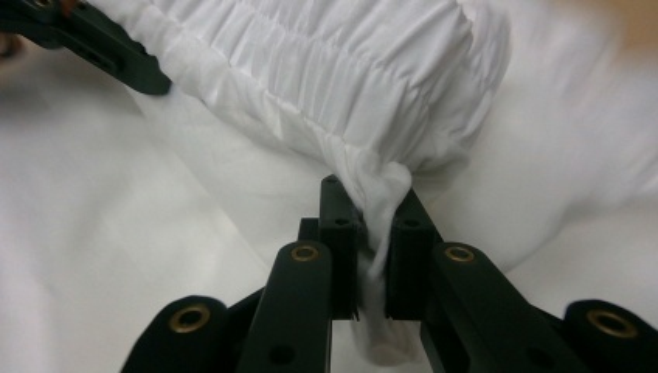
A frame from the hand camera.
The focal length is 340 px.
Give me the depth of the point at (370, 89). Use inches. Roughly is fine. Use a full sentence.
The camera sees the point at (370, 89) at a depth of 4 inches.

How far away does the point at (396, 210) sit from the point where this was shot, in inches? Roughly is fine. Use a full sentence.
The point at (396, 210) lies at roughly 3 inches from the camera.

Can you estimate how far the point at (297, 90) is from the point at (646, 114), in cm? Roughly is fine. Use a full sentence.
The straight-line distance between the point at (646, 114) and the point at (297, 90) is 20 centimeters.

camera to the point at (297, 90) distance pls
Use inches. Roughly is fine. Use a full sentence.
Measured from the camera, the point at (297, 90) is 4 inches away.

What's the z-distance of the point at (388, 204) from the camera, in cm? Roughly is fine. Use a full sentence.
The camera is separated from the point at (388, 204) by 9 centimeters.

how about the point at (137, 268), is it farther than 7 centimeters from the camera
yes

